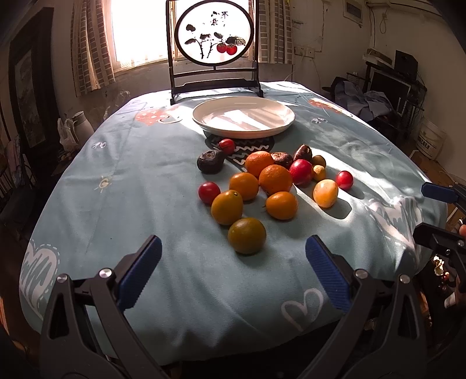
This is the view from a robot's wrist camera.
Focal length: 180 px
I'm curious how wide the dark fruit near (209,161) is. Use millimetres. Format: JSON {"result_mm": 43}
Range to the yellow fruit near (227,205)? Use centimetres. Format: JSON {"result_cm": 20}
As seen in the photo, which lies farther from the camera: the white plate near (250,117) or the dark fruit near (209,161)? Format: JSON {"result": "white plate"}
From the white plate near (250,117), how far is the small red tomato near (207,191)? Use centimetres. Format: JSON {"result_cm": 30}
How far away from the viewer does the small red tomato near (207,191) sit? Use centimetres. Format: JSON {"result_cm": 23}
